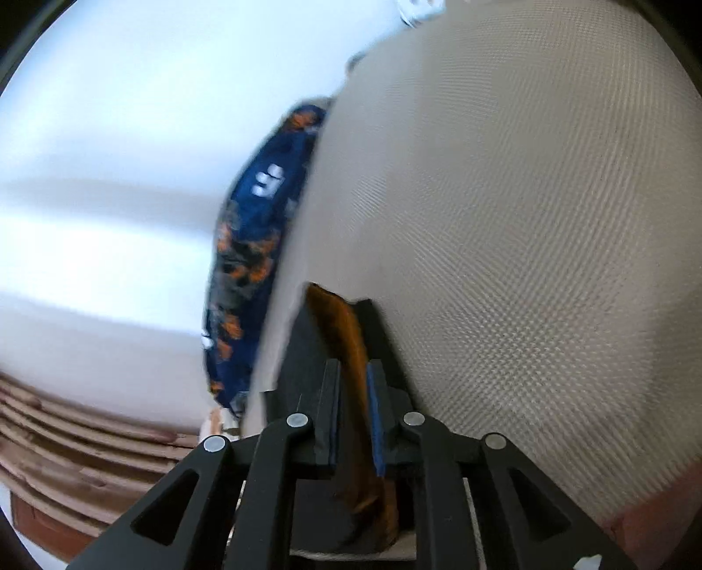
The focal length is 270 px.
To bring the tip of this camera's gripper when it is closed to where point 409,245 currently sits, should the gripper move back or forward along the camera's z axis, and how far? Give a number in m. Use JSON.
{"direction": "forward", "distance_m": 0.063}

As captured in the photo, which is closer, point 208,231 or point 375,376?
point 375,376

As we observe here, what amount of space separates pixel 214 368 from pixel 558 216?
0.969 meters

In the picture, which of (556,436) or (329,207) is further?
(329,207)

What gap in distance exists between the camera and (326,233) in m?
0.351

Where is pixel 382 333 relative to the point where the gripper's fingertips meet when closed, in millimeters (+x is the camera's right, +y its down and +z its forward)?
(24, -10, 70)

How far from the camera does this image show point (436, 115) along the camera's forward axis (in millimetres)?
175

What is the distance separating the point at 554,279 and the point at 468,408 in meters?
0.078

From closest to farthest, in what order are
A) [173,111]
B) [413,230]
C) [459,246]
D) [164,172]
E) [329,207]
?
[459,246], [413,230], [329,207], [173,111], [164,172]

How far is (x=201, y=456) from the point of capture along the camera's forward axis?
5.8 cm

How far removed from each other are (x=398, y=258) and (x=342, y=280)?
9.3 centimetres

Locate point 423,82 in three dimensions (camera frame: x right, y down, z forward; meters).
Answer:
(0.072, -0.210, 0.194)

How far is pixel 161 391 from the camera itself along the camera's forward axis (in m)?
0.940

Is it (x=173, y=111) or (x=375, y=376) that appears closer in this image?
(x=375, y=376)

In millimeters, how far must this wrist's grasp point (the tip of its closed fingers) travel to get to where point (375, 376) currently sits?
29

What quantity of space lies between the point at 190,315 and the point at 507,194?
0.897 m

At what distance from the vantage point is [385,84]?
266 millimetres

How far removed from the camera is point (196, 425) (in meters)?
1.152

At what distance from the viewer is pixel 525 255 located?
108 millimetres

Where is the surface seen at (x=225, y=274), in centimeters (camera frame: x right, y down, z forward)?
(-27.9, -5.3, 56.4)

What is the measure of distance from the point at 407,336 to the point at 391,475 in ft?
0.390

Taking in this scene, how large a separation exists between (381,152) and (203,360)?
961 millimetres

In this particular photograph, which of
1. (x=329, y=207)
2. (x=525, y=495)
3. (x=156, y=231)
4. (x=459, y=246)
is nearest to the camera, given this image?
(x=525, y=495)

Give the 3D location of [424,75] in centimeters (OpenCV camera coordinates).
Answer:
(7.5, -22.0, 19.2)

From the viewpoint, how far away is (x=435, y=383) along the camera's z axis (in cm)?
14.7

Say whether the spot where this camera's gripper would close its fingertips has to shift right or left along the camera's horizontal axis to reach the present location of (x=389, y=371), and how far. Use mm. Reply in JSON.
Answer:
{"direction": "right", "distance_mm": 26}

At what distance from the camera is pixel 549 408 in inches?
3.31
